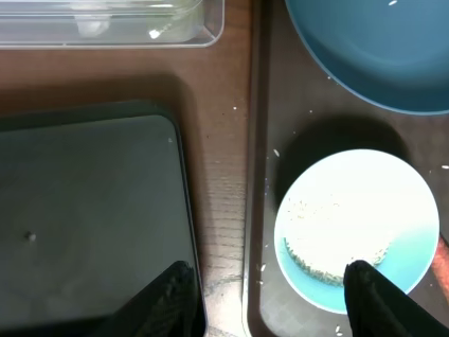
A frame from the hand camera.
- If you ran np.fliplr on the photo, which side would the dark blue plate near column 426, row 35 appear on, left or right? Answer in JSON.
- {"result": "left"}
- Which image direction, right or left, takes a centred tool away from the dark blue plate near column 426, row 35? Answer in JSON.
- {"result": "left"}
